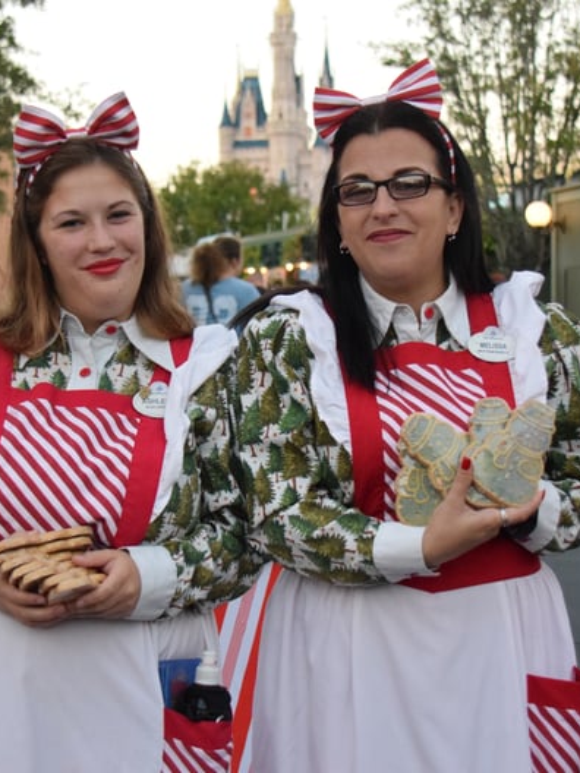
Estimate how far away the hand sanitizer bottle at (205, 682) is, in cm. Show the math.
Endpoints: (208, 649), (208, 721)
True size ~ 13.8 cm
Apparent size = 721 - 649 = 72 px
Focal length ~ 1300 px
Depth = focal length * true size / apparent size = 1300 * 13.8 / 72 = 249.2 cm
